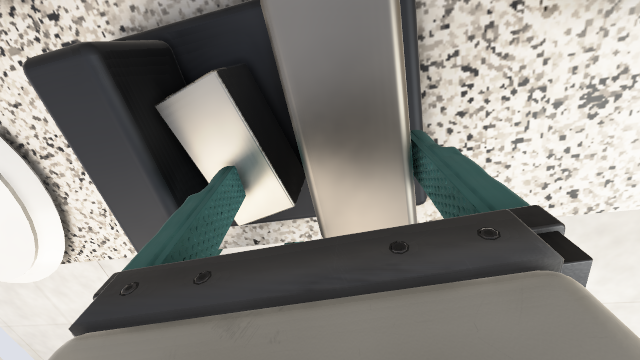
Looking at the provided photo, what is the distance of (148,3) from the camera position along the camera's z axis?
0.215 metres

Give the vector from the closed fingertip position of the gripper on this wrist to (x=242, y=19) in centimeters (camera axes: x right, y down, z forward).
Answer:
(-5.4, -10.0, 0.6)

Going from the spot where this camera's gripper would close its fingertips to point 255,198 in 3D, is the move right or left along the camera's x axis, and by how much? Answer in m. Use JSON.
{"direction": "left", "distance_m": 0.046}

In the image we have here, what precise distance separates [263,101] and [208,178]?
69 mm

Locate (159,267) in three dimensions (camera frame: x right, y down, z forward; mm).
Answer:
(-46, 25, 80)

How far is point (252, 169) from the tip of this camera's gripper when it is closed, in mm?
46

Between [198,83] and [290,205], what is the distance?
9.5cm

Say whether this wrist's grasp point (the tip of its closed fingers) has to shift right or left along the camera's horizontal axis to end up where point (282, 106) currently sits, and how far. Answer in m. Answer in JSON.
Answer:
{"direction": "left", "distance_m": 0.029}

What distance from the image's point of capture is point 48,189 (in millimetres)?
313

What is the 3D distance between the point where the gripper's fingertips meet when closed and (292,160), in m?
0.042

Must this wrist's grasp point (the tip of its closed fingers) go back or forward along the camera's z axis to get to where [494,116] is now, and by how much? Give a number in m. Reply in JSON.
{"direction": "forward", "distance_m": 0.036}

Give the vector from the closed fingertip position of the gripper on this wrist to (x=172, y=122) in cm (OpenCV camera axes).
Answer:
(-9.4, -2.7, -0.8)

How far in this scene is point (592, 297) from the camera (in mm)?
47

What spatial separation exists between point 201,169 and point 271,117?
63mm

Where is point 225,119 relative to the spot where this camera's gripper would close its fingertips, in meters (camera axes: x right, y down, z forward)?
(-0.059, -0.028, -0.013)

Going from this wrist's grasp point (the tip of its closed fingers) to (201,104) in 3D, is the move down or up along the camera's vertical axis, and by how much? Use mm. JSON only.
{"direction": "up", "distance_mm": 36}

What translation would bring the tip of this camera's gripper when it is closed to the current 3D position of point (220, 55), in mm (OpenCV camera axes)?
(-73, -81, 18)

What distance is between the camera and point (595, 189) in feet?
0.781

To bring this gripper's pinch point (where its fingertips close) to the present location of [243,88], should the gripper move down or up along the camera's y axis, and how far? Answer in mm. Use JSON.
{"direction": "up", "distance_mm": 51}

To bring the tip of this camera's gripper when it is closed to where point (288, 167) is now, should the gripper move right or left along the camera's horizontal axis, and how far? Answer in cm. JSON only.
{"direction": "left", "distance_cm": 2.4}
